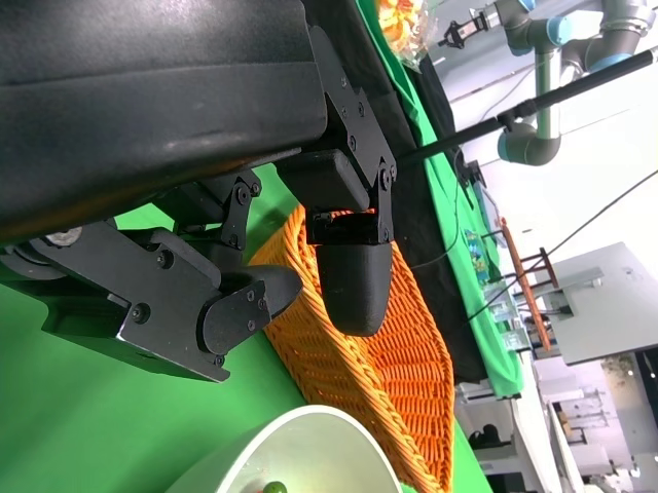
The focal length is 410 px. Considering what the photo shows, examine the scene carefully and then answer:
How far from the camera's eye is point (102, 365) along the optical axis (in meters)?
0.215

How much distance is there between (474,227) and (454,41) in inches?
22.62

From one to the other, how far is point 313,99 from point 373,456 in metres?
0.253

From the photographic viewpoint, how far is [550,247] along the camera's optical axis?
1908mm

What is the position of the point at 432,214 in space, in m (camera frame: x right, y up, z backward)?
(0.203, 0.070, -0.855)

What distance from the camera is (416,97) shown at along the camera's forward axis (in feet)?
2.924

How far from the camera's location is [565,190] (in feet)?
5.922

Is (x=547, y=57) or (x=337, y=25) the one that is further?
(x=547, y=57)

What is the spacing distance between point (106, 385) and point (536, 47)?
1.347 metres

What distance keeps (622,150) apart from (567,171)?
0.732 ft

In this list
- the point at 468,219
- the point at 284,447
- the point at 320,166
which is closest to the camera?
the point at 320,166

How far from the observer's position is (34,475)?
0.572ft

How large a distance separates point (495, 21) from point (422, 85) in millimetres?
373

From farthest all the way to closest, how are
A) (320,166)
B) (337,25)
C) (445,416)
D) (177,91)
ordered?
(337,25) → (445,416) → (320,166) → (177,91)

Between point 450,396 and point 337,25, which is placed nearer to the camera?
point 450,396

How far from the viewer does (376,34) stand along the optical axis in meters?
0.750

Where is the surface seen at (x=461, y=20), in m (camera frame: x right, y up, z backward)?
(0.366, 0.667, -1.170)

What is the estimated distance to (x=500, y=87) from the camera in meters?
1.618

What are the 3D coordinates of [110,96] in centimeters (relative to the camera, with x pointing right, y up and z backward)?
(-3.4, 2.3, -6.1)

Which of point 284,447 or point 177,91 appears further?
point 284,447

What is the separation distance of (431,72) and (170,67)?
1.235m

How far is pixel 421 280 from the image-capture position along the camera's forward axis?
922 millimetres

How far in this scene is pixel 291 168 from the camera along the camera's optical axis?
0.123 metres
